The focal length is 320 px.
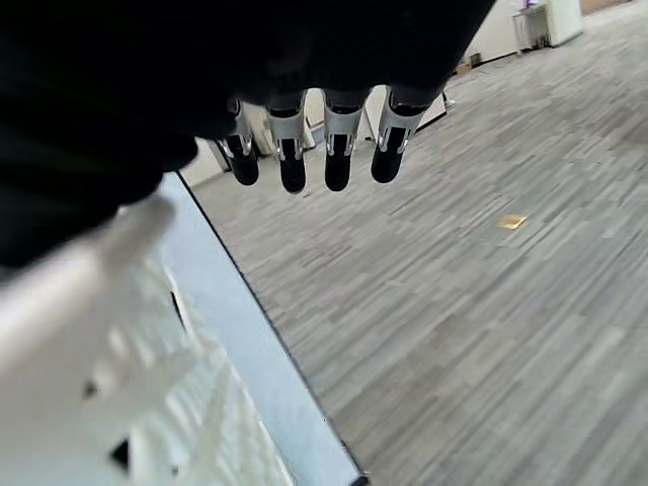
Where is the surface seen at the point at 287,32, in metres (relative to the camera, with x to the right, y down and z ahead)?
(-0.004, -0.041, 0.059)

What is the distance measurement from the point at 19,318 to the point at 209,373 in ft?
0.331

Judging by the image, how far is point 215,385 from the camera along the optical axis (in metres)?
0.193

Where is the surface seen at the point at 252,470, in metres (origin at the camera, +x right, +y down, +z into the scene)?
(-0.031, 0.122, 0.185)

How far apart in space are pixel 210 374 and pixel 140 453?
0.067m

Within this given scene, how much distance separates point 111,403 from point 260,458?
0.122 m

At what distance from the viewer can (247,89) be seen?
73 mm

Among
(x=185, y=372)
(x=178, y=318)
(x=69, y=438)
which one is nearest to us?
(x=69, y=438)

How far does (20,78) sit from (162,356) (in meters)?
0.132

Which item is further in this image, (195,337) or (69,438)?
(195,337)

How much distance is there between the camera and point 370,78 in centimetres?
7.7

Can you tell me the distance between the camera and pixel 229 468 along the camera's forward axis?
0.547ft

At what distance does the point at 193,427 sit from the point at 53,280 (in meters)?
0.103

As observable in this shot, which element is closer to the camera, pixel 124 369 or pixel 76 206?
pixel 76 206

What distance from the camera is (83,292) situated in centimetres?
17.4

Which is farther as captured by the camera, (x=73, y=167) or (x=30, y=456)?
(x=30, y=456)

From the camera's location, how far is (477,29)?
0.235 feet

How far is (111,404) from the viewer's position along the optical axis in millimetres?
122

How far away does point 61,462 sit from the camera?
13.4 centimetres

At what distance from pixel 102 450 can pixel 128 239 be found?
0.419ft

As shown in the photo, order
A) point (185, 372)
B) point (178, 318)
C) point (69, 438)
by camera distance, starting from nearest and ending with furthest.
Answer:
point (69, 438), point (185, 372), point (178, 318)

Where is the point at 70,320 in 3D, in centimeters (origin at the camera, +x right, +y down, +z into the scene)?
(-9.2, 2.4, 12.5)

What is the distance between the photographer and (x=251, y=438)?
19.9cm
